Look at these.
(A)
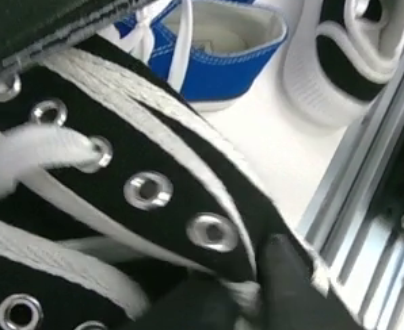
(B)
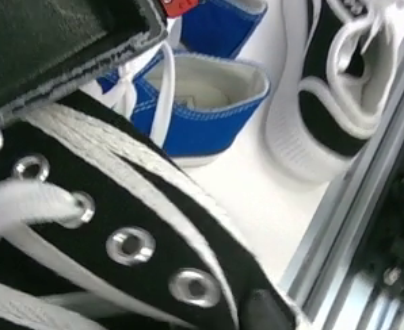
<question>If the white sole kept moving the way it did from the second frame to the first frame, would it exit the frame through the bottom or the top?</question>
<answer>the top</answer>
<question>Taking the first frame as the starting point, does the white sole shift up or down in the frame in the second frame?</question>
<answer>down</answer>
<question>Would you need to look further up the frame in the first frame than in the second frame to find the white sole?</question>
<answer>yes</answer>
